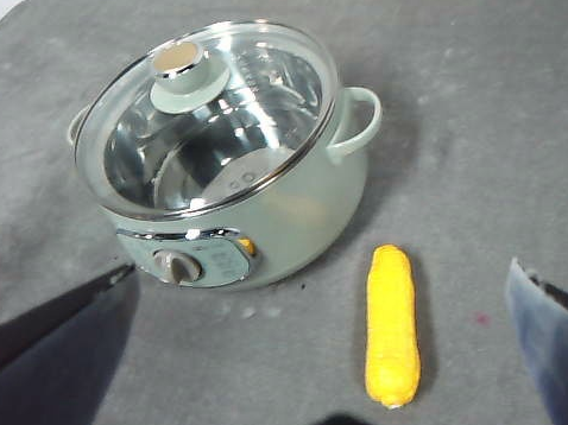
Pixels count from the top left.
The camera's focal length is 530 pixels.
With pixel x growing to the right, is the x of the yellow corn at pixel [392, 361] minus the x of the lid at pixel [157, 150] positive or negative? Answer: positive
If we want the yellow corn at pixel [392, 361] and the lid at pixel [157, 150] less likely to touch, which way should the yellow corn at pixel [392, 361] be nudged sideways in the picture, left or right? Answer: right
